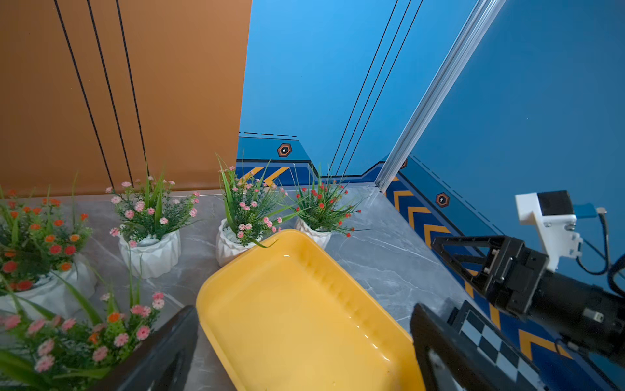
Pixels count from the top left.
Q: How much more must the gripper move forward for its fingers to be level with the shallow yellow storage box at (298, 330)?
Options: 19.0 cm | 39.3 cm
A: 19.0 cm
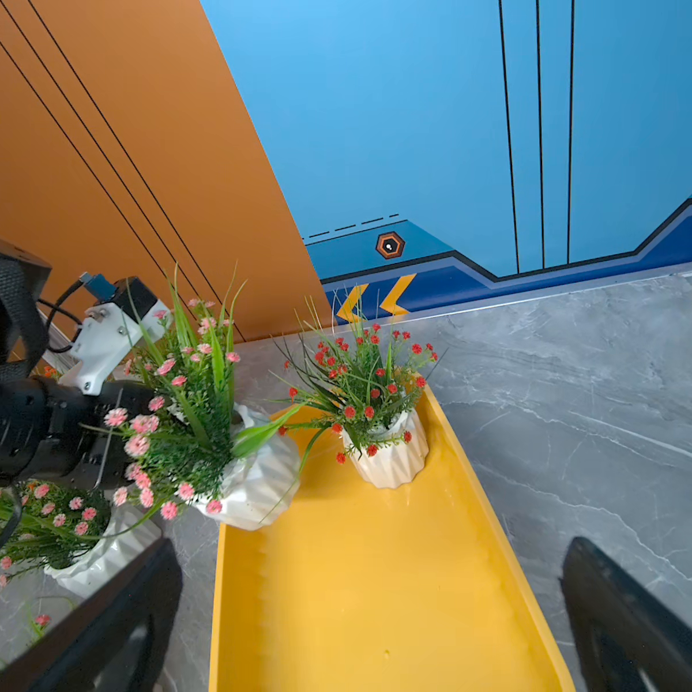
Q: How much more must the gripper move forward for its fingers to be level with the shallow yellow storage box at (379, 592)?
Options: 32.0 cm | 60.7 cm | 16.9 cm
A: 16.9 cm
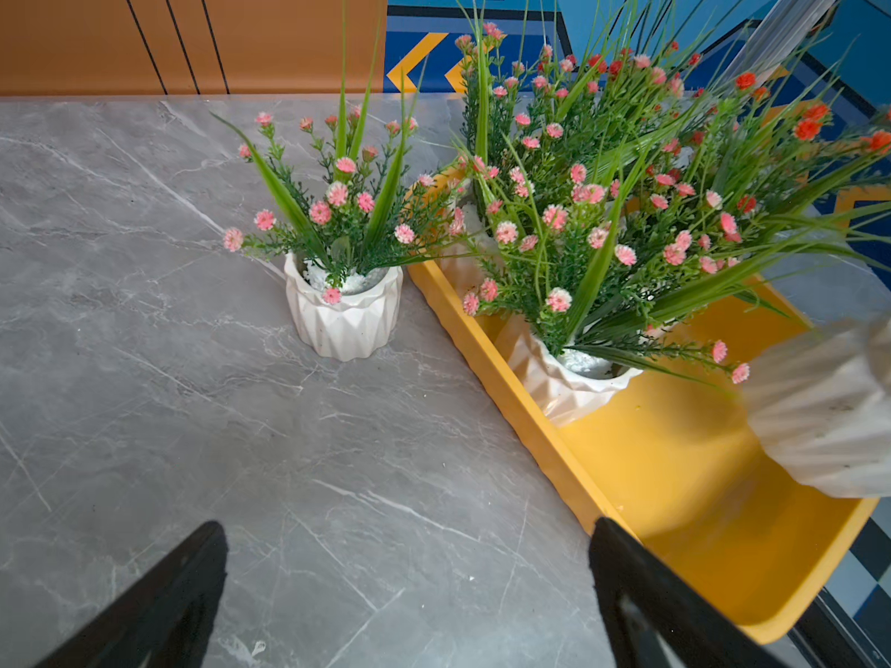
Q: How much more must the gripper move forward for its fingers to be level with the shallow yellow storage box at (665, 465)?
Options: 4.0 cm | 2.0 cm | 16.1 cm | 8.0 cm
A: 16.1 cm
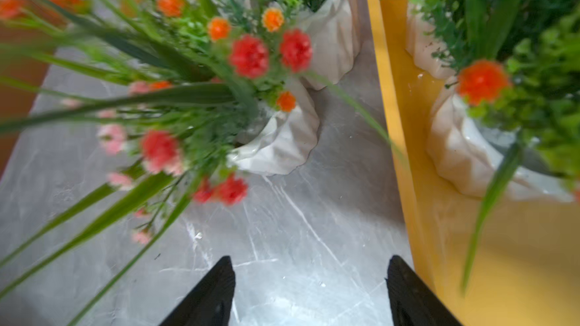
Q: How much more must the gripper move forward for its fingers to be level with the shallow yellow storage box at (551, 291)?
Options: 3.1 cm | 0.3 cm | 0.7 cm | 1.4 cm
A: 3.1 cm
